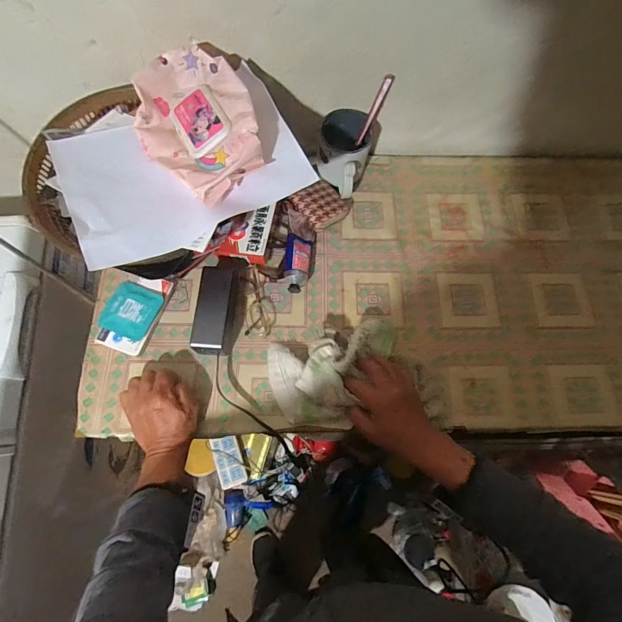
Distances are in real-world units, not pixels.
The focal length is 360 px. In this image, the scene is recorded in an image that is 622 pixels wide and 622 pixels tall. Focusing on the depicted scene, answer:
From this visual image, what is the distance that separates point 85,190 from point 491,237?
2.073 ft

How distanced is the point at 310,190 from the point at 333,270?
0.461 feet

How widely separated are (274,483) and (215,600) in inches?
15.57

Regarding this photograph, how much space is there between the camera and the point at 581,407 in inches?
22.50

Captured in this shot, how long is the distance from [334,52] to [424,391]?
1.678ft

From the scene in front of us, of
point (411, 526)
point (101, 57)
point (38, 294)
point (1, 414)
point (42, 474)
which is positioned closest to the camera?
point (101, 57)

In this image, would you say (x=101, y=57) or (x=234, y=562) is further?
(x=234, y=562)

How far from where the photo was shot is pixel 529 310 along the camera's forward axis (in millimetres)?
610

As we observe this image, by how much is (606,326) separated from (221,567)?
1312 millimetres

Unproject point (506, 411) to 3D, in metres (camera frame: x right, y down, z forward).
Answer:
(0.301, 0.155, 0.557)

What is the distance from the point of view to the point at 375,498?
4.136 feet

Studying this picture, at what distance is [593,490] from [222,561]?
111.3 cm

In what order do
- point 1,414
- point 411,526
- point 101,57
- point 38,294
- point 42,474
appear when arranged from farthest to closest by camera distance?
1. point 411,526
2. point 42,474
3. point 38,294
4. point 1,414
5. point 101,57

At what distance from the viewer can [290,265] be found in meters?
0.575

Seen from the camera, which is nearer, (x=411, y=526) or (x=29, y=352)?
(x=29, y=352)

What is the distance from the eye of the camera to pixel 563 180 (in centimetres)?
67.7

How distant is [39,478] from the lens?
1.000m

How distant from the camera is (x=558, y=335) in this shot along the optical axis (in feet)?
1.971

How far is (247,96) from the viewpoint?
448 mm

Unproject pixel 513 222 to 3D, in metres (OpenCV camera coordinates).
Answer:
(0.366, -0.159, 0.655)

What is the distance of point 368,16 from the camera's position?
1.604 feet

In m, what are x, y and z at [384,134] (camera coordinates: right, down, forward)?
(0.131, -0.312, 0.640)

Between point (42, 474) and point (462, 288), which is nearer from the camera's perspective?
point (462, 288)
